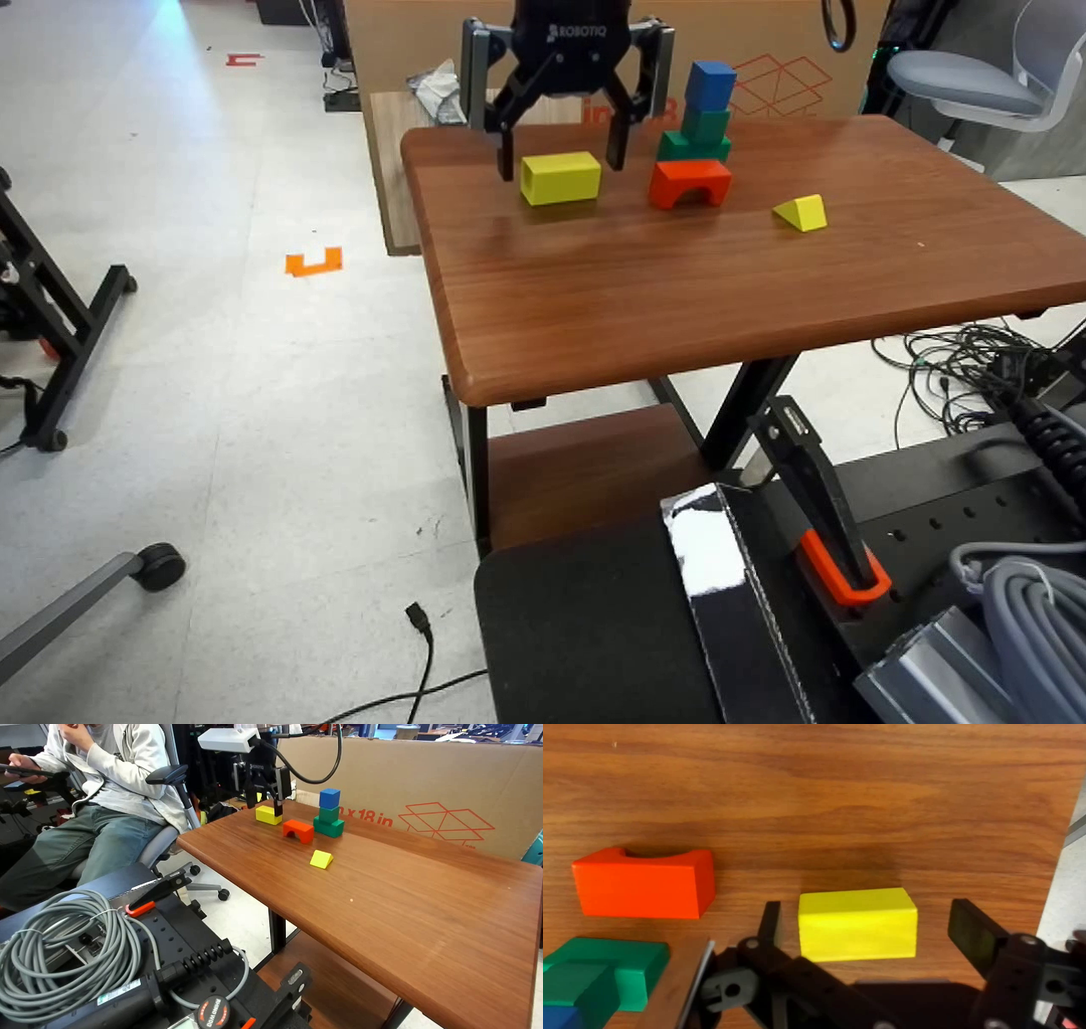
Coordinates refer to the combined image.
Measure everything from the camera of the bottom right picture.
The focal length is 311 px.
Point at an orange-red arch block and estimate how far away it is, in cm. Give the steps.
Position in the image: (638, 891)
Edges: (642, 917), (643, 857)
Size in pixels = √((643 − 642)² + (917 − 857)²) = 60 px
Real size ≈ 3.1 cm
Distance from the camera = focal length × real size ÷ size in pixels = 311 × 3.1 ÷ 60 = 16.1 cm
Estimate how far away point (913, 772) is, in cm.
16.0
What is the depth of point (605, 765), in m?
0.163
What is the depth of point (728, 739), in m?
0.157
